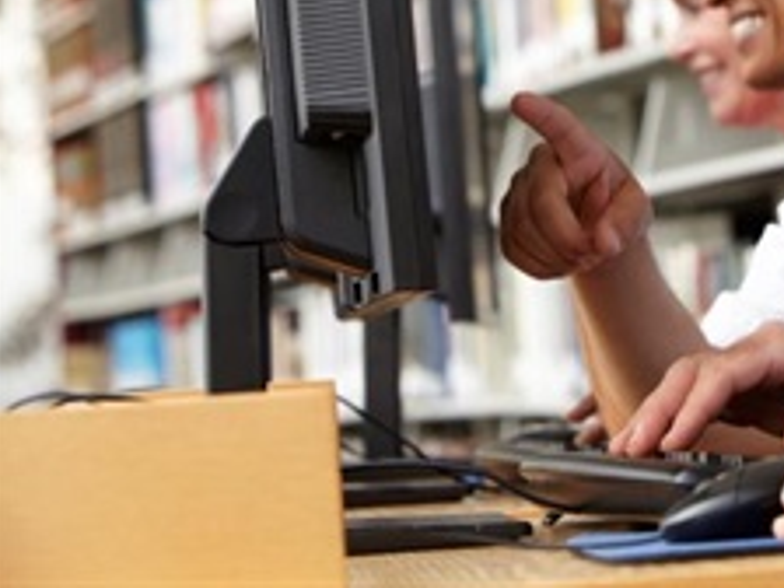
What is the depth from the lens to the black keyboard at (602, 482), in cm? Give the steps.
Opposite edges: (478, 453), (729, 468)
Actual span across the view ≈ 10.6 cm
Span in pixels = sqrt((729 - 478)^2 + (468 - 453)^2) = 251 px
Focal length ≈ 4190 px
Distance = focal length * actual span / span in pixels = 4190 * 10.6 / 251 = 176.9 cm
